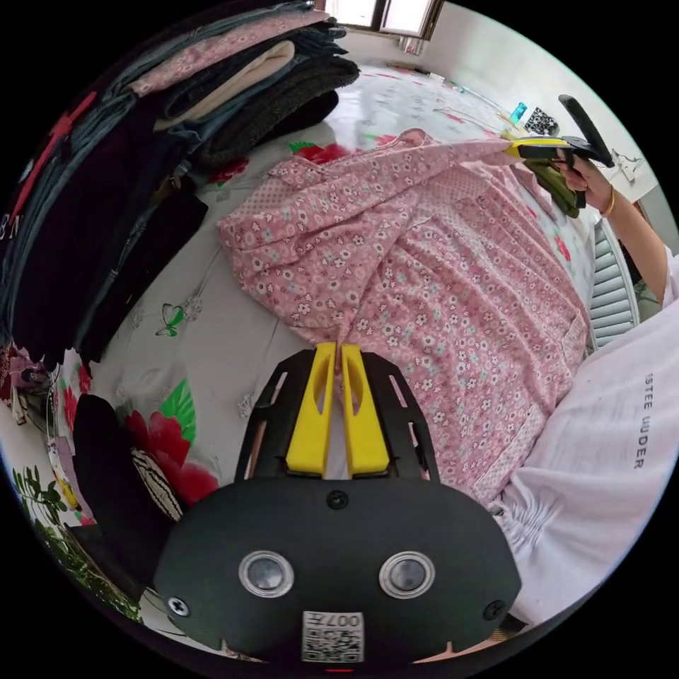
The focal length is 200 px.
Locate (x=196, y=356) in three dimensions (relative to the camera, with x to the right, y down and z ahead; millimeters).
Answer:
(-171, 12, 200)

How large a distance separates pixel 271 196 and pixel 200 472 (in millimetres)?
360

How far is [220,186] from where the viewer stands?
0.775 ft

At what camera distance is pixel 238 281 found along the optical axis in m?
0.204

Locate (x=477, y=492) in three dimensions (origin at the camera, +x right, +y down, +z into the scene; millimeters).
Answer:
(173, 187, 176)

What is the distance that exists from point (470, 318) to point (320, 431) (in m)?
0.233

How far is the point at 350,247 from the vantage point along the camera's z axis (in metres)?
0.196

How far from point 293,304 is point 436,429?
0.203 metres

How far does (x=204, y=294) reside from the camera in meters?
0.211

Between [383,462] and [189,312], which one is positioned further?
[189,312]

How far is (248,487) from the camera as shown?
4.7 cm

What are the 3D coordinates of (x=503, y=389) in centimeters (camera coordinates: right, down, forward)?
(20.8, 5.6, 20.2)

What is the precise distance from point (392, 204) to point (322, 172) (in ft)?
0.338

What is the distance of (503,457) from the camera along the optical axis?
0.188 m

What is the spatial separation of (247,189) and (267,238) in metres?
0.164

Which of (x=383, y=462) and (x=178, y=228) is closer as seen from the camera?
(x=383, y=462)

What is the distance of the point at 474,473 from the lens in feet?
0.608

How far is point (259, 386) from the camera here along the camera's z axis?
0.664 feet

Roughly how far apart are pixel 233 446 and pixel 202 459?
0.053 meters

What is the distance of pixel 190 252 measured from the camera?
218 mm

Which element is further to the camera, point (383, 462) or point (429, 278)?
point (429, 278)
